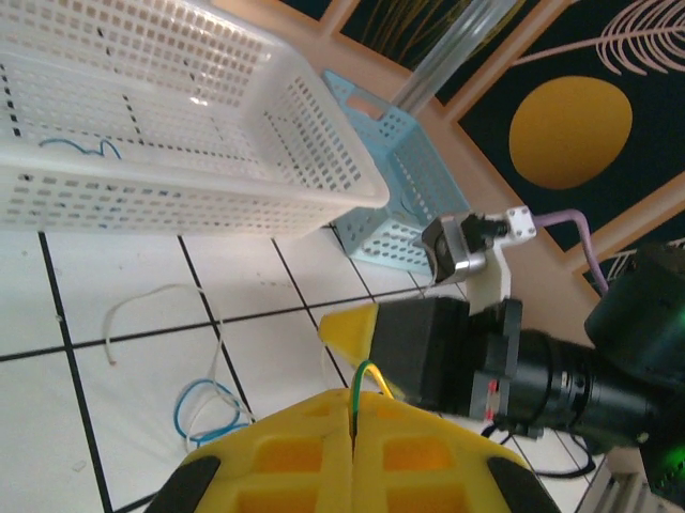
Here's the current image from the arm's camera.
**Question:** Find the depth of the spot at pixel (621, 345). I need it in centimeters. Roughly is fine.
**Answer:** About 22 centimeters

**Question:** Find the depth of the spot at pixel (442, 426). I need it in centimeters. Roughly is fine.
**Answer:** About 7 centimeters

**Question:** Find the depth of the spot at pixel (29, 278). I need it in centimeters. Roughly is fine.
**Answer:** About 27 centimeters

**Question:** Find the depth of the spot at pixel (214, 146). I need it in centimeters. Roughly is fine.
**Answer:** About 46 centimeters

